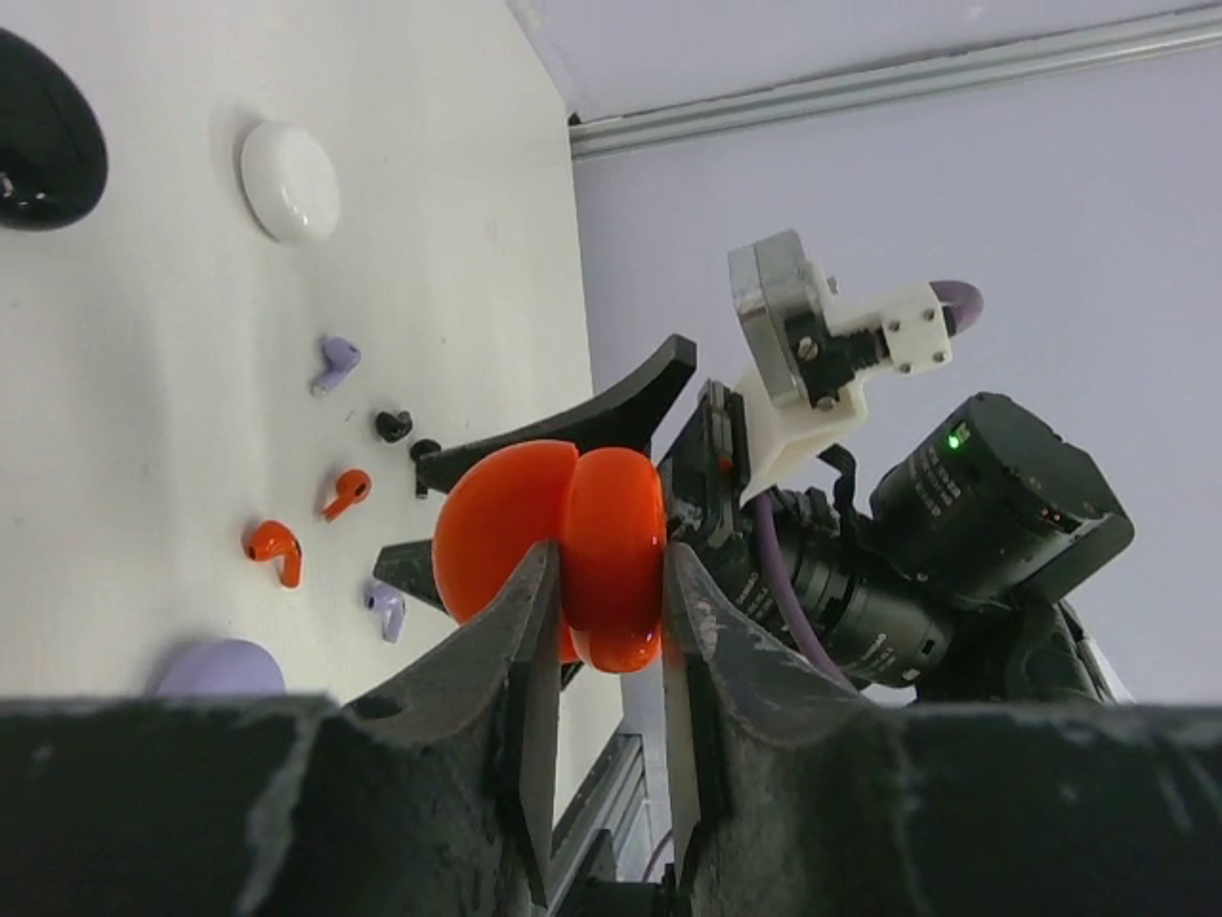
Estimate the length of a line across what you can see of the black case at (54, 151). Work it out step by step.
Actual size ≈ 4.3 cm
Edges: (54, 63), (54, 228)
Size in the image = 228 − 63 = 165 px
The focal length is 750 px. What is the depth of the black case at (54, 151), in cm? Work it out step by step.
Depth = focal length × actual size / size in the image = 750 × 4.3 / 165 = 19.5 cm
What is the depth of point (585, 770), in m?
0.68
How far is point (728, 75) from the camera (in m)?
0.83
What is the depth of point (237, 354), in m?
0.28
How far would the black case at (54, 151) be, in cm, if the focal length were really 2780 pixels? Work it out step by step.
Depth = focal length × actual size / size in the image = 2780 × 4.3 / 165 = 72.4 cm
